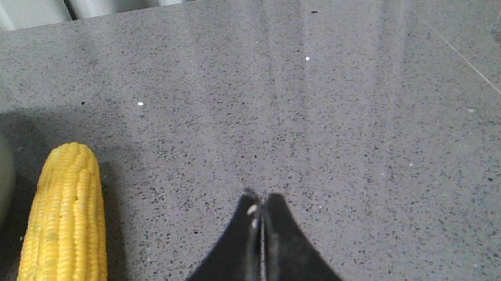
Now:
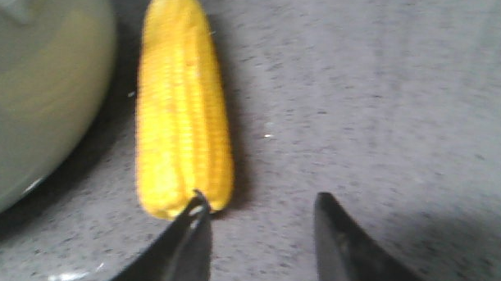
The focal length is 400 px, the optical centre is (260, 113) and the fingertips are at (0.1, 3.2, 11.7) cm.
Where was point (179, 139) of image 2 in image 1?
[56, 263]
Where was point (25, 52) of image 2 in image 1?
out of view
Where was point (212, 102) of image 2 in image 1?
[93, 230]
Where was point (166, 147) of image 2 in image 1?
[42, 271]
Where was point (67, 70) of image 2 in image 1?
out of view
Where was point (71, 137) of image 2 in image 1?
out of view
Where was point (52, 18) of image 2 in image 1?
out of view
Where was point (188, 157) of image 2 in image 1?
[62, 278]
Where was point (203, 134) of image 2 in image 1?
[80, 257]
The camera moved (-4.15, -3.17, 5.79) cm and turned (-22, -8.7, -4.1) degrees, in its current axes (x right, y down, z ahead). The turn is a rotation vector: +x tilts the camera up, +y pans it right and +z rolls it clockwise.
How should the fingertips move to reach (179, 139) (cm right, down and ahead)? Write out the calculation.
Match in image 1: (56, 263)
Lens distortion: small
With the camera's turn undone = (56, 263) rotated by (22, 8.7, 4.1) degrees = (133, 88)
Parallax in y = 88 - 139 = -51 px
Pixels from centre = 88 - 113 = -25 px
Depth = (focal length * move down - pixels from centre * move ahead) / parallax = (400 * (-3.17) - (-25) * 5.79) / (-51) = (-1268 - (-144.75)) / (-51) = -1123.25 / (-51) = 22.0 cm
Right of the camera = (x - centre x) * depth / focal length = (179 - 260) * 22.0 / 400 = -4.5 cm
Down from the camera = (y - centre y) * depth / focal length = (139 - 113) * 22.0 / 400 = 1.4 cm
Offset = (right, down, depth) - fingertips = (-4.5, 1.4, 22.0) - (0.1, 3.2, 11.7) = (-4.6, -1.8, 10.3) cm
Between the fingers? no
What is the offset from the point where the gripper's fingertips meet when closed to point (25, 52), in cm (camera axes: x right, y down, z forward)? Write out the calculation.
Match in image 1: out of view, so can't triangulate
Depth ~ 20.5 cm
Right of the camera = (x - centre x) * depth / focal length = (25 - 260) * 20.5 / 400 = -12.0 cm
Down from the camera = (y - centre y) * depth / focal length = (52 - 113) * 20.5 / 400 = -3.1 cm
Offset = (right, down, depth) - fingertips = (-12.0, -3.1, 20.5) - (0.1, 3.2, 11.7) = (-12.1, -6.3, 8.8) cm
Between the fingers? no
